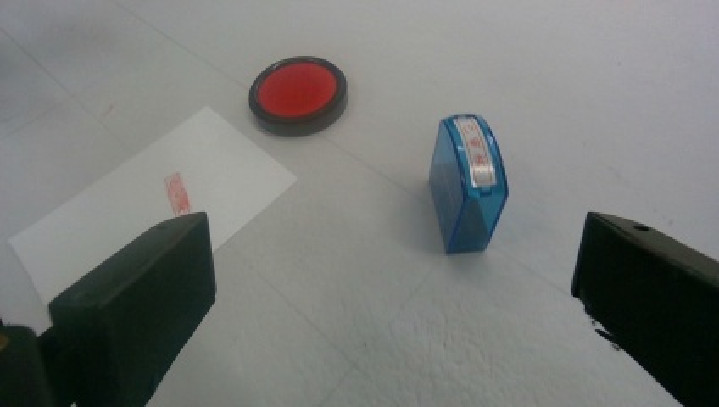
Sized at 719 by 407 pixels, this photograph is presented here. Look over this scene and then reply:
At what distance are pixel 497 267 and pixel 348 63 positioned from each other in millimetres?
188

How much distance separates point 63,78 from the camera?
306 millimetres

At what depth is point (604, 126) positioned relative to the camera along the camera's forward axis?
0.23 meters

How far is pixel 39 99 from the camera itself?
29.5 cm

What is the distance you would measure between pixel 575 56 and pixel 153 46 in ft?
1.13

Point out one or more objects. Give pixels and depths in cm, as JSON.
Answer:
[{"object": "stamp", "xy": [467, 182], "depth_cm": 15.3}]

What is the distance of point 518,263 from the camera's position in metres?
0.19

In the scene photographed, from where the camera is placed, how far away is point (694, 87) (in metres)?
0.24

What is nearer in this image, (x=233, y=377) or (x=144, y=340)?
(x=144, y=340)

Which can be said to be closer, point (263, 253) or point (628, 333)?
point (628, 333)

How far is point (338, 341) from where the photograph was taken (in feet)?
0.58

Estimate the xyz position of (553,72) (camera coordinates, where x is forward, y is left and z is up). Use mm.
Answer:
(261, -139, 93)

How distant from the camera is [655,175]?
20.9 centimetres

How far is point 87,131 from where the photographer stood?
0.27 m

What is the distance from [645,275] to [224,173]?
222mm

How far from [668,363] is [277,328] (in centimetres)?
15.5

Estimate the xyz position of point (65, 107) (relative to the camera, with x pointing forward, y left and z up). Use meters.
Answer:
(0.287, 0.230, 0.075)
